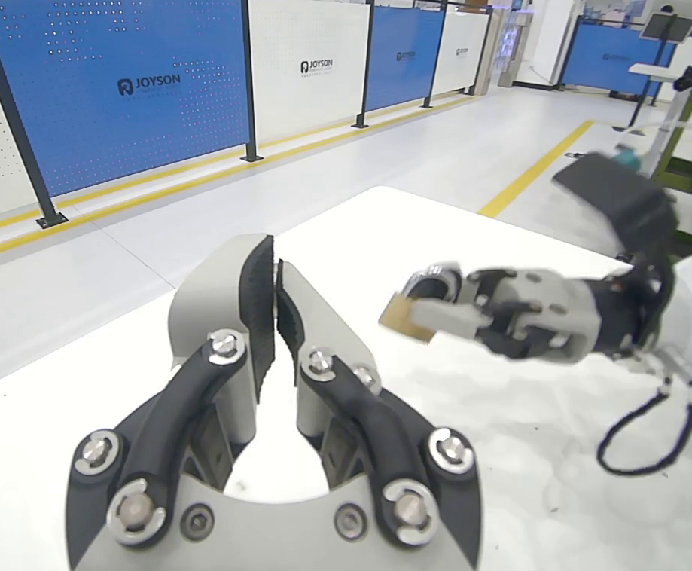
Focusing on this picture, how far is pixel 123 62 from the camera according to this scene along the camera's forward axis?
1678mm

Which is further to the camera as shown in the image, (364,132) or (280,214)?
(364,132)

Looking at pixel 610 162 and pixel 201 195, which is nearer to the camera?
pixel 610 162

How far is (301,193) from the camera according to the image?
7.299 ft

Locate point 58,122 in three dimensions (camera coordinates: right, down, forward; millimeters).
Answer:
(-1442, -826, 1547)

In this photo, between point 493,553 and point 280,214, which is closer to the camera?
point 493,553

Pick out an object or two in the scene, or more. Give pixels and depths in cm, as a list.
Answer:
- padlock (406, 319): 30.8 cm

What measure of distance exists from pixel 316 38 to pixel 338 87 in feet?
1.671

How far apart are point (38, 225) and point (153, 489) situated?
87.45 inches

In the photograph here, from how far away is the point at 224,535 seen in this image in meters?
0.060

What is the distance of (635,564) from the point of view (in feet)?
0.973

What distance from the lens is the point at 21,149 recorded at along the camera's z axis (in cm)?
146.2

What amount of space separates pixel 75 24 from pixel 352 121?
8.673 feet

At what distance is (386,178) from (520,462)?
238.0cm

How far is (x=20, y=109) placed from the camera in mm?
1393

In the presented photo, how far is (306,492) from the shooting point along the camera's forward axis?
30.1 centimetres

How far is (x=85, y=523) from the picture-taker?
6.0 cm

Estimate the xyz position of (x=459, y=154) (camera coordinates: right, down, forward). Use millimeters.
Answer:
(935, -1079, 3081)
